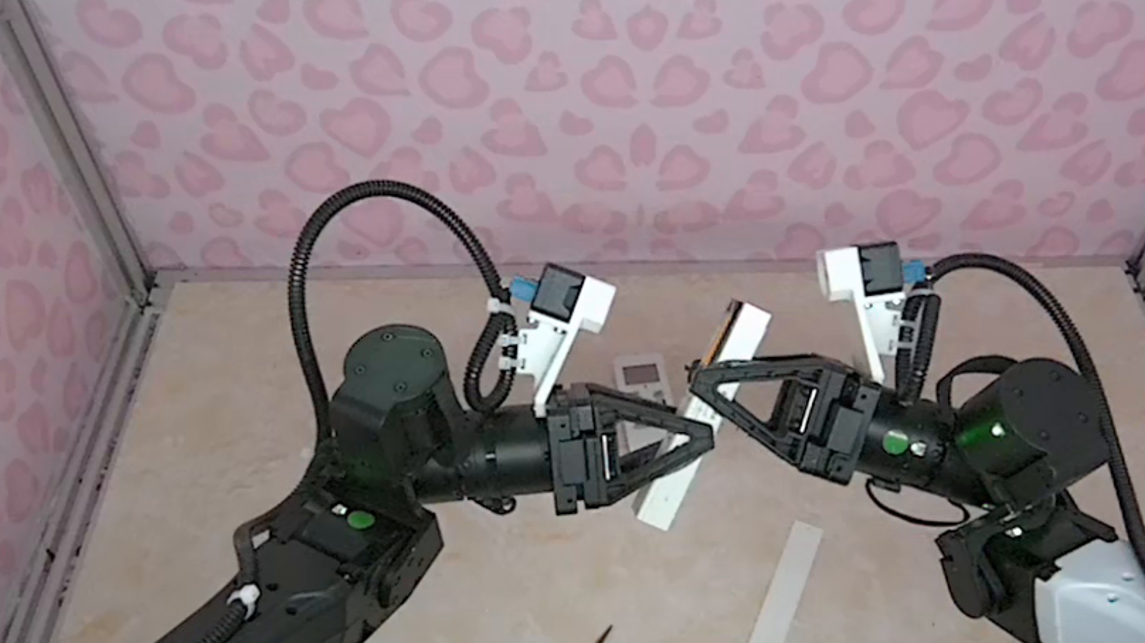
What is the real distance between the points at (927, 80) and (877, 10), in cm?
10.5
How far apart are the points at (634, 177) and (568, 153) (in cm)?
7.8
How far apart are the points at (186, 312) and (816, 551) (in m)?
0.742
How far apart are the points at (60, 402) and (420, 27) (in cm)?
54.7
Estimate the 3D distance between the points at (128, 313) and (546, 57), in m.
0.587
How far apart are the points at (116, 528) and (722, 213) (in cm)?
71.7
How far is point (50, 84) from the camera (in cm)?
103.4
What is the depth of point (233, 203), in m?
1.181
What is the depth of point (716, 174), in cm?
116.9
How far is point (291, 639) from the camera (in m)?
0.537
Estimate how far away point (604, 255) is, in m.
1.253
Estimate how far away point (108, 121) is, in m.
1.094
